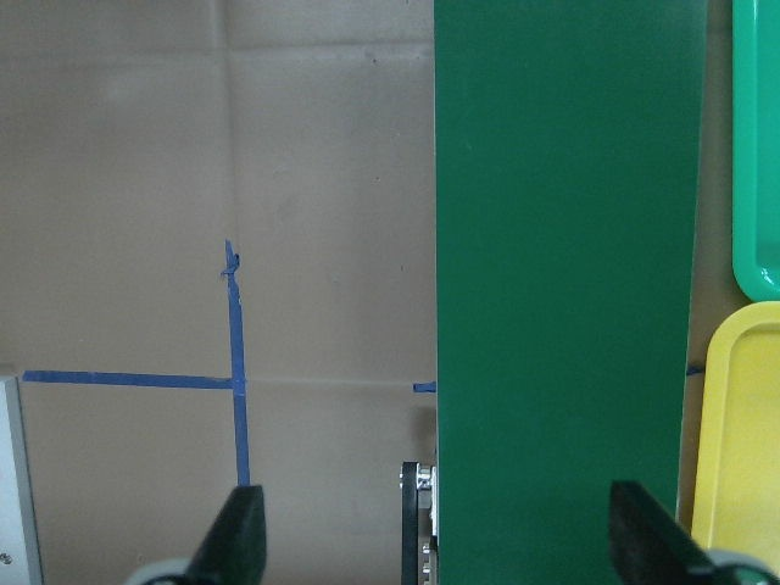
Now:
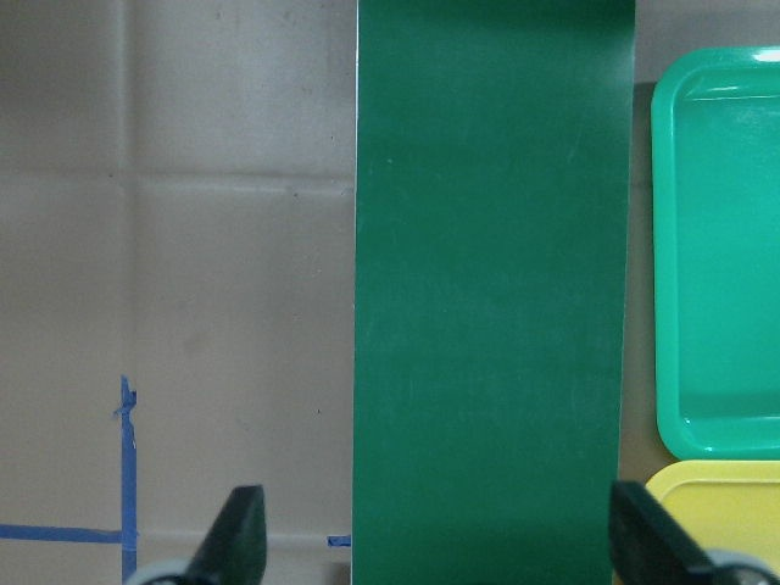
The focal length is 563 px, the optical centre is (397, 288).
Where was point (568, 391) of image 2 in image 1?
[643, 224]
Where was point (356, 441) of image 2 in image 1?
[440, 276]
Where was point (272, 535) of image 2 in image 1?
[363, 383]
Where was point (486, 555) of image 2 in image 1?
[563, 380]
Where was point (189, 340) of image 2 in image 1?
[283, 205]
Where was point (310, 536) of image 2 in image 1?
[397, 383]
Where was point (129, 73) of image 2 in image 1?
out of view
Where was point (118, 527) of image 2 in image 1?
[229, 375]
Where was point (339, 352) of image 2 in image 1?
[419, 212]
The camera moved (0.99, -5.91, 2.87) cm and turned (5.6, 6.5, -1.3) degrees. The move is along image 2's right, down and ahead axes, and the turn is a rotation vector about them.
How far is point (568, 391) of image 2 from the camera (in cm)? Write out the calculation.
Same point in image 1: (643, 224)
Lens distortion: small
With the camera's turn undone = (643, 224) rotated by (-5.6, -6.5, 1.3) degrees = (570, 285)
Disparity in y = 285 - 391 = -106 px
Pixels from centre = 285 - 288 = -3 px
Depth = (focal length * move down - pixels from centre * move ahead) / disparity = (563 * (-5.91) - (-3) * 2.87) / (-106) = (-3327.33 - (-8.61)) / (-106) = -3318.72 / (-106) = 31.3 cm
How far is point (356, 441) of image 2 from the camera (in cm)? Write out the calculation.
Same point in image 1: (440, 276)
Lens distortion: small
With the camera's turn undone = (440, 276) rotated by (-5.6, -6.5, 1.3) degrees = (376, 331)
Disparity in y = 331 - 441 = -110 px
Pixels from centre = 331 - 288 = 43 px
Depth = (focal length * move down - pixels from centre * move ahead) / disparity = (563 * (-5.91) - 43 * 2.87) / (-110) = (-3327.33 - 123.41) / (-110) = -3450.74 / (-110) = 31.4 cm
